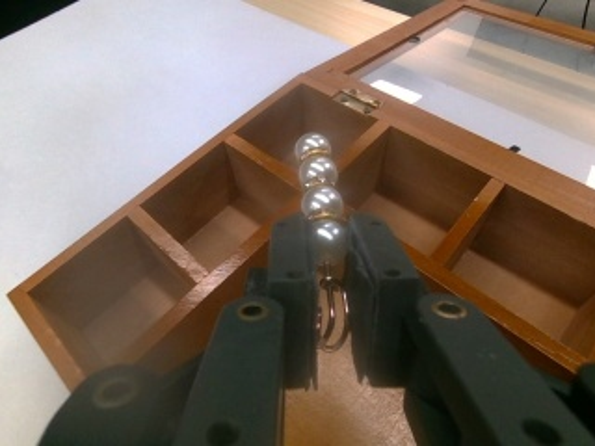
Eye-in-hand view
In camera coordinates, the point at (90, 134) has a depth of 30.7 cm.
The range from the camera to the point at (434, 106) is 29.2 cm.
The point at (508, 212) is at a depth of 19.5 cm.
